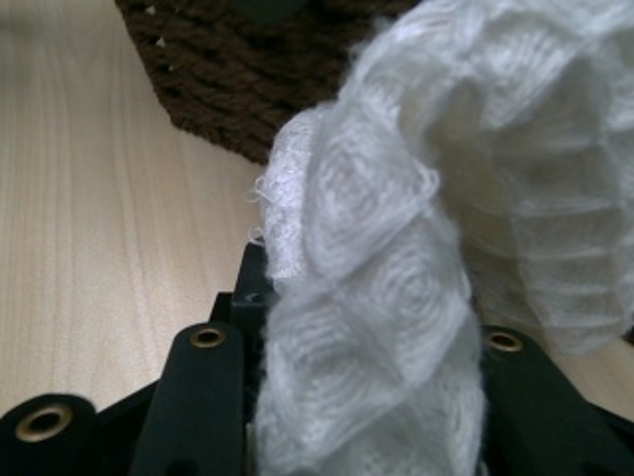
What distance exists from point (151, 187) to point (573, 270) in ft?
0.47

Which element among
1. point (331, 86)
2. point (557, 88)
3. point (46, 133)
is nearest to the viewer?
point (557, 88)

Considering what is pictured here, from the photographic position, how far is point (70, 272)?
0.480 feet

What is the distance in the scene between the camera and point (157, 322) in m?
0.14

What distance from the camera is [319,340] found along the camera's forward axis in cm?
6.1

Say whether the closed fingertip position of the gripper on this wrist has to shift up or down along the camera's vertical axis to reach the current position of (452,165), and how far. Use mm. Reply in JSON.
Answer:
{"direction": "up", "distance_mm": 18}

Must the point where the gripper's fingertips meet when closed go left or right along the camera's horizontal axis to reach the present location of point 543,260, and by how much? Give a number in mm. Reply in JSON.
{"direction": "right", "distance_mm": 38}

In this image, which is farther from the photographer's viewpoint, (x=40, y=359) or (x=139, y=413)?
(x=40, y=359)

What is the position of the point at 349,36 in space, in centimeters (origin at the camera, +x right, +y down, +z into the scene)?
(0.7, -4.4, 9.5)

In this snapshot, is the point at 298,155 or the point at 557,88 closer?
the point at 557,88

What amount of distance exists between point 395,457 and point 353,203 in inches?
1.40

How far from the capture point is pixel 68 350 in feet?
0.44

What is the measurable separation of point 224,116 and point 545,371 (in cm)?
12.7

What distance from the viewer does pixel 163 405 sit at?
0.194 feet

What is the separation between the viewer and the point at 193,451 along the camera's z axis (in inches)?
2.03

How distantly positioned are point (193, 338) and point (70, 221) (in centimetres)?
11.0

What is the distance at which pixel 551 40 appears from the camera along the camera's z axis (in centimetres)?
5.5

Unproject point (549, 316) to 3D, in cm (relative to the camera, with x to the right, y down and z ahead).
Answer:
(4.4, 1.5, 8.6)

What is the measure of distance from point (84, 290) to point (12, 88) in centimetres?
11.8

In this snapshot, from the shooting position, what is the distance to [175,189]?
0.543 feet

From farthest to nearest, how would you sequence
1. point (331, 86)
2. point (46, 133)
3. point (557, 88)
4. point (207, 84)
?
point (46, 133) > point (207, 84) > point (331, 86) > point (557, 88)

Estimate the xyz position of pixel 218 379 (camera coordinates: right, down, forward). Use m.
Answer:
(-0.015, 0.022, 0.066)

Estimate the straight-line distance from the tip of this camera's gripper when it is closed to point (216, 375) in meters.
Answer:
0.05

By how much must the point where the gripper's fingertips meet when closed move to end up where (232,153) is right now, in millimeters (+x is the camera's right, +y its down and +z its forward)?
(-36, -41, 62)

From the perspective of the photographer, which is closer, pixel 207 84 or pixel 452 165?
pixel 452 165

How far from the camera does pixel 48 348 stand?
0.13 m
